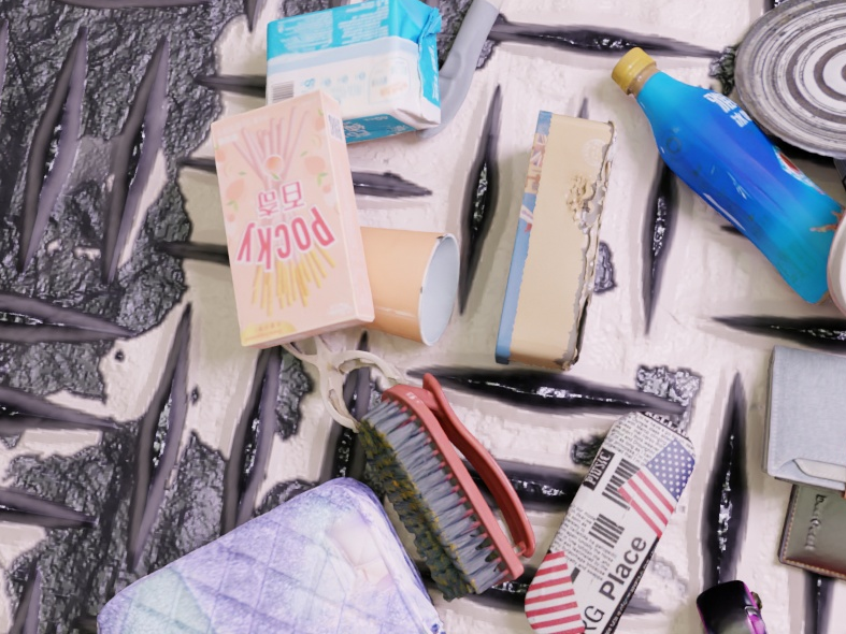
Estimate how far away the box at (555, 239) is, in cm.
66.9
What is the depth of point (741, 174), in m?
0.653
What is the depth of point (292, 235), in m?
0.636
